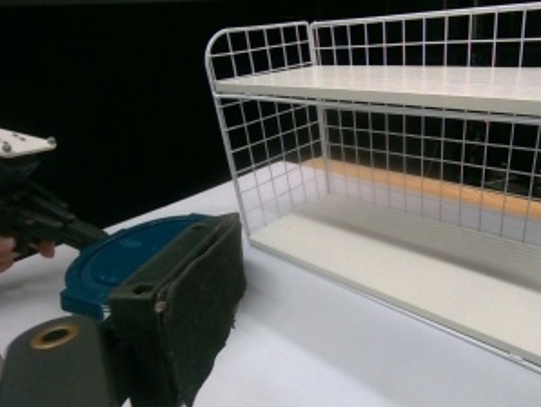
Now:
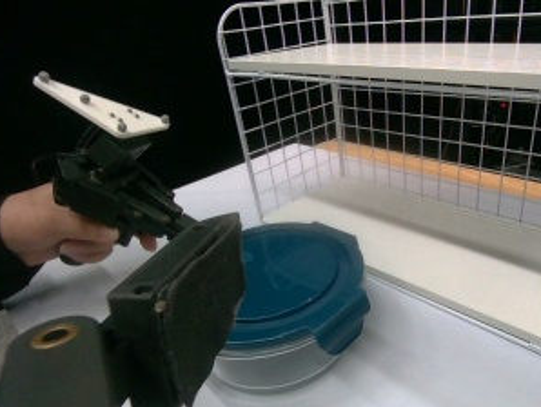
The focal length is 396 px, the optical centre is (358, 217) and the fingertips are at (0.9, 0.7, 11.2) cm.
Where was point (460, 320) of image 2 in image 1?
[442, 333]
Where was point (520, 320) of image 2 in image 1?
[501, 332]
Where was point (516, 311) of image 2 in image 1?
[497, 323]
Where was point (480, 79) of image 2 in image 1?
[458, 102]
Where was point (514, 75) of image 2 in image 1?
[488, 100]
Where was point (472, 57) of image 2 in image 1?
[451, 81]
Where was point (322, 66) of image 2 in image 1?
[307, 89]
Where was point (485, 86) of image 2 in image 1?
[463, 109]
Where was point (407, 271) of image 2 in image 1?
[391, 286]
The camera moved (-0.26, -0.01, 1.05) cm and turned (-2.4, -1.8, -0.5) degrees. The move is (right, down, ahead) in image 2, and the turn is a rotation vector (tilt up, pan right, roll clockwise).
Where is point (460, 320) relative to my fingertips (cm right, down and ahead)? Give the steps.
Match in image 1: (442, 333)
Lens distortion: small
Corrected for the turn = (442, 333) rotated by (2.4, 1.8, 0.5) degrees = (453, 317)
Parallax in x = 453 - 460 = -7 px, too small to triangulate
Depth by eye ~ 33.2 cm
Right of the camera = (x - centre x) * depth / focal length = (460 - 358) * 33.2 / 396 = 8.6 cm
Down from the camera = (y - centre y) * depth / focal length = (320 - 217) * 33.2 / 396 = 8.6 cm
From the fingertips = (right, down, depth) - fingertips = (8.6, 8.6, 33.2) - (0.9, 0.7, 11.2) = (7.7, 7.9, 22.0) cm
Would closing now pinch that exact spot? no
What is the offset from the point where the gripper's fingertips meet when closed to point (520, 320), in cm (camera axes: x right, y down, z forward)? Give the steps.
Match in image 1: (501, 332)
Lens distortion: small
Corrected for the turn = (501, 332) rotated by (2.4, 1.8, 0.5) degrees = (513, 317)
Parallax in x = 513 - 520 = -7 px, too small to triangulate
Depth by eye ~ 30.7 cm
Right of the camera = (x - centre x) * depth / focal length = (520 - 358) * 30.7 / 396 = 12.6 cm
Down from the camera = (y - centre y) * depth / focal length = (320 - 217) * 30.7 / 396 = 8.0 cm
From the fingertips = (right, down, depth) - fingertips = (12.6, 8.0, 30.7) - (0.9, 0.7, 11.2) = (11.7, 7.3, 19.5) cm
Would closing now pinch that exact spot? no
